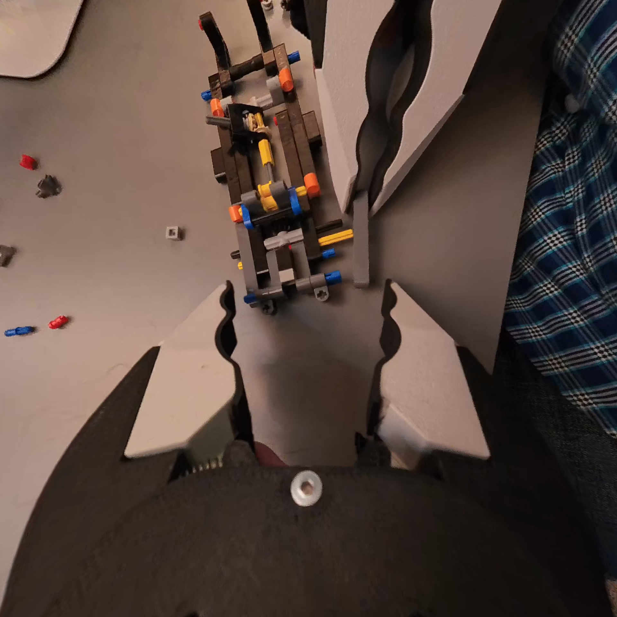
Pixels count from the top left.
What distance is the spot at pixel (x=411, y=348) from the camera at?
8.7 cm
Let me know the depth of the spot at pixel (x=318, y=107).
17.3 cm
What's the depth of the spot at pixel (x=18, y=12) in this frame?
22.0 cm
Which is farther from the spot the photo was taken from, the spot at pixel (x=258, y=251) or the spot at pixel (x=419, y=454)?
the spot at pixel (x=258, y=251)
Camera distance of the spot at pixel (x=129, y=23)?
20.6 cm
